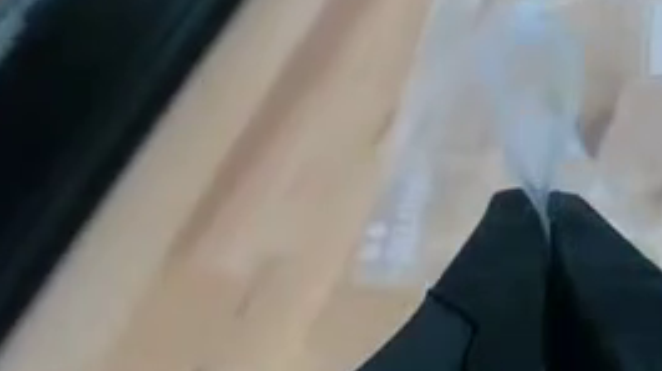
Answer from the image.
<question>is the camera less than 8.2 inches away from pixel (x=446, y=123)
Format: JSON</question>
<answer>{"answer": false}</answer>
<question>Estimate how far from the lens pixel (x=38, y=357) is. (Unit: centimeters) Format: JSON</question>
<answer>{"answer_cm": 38.4}</answer>
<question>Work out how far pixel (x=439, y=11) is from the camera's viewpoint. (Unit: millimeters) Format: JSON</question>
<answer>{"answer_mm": 400}</answer>
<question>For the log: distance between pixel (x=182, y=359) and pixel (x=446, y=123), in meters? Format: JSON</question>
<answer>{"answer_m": 0.147}</answer>
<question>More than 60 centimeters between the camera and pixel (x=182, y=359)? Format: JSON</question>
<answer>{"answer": false}</answer>
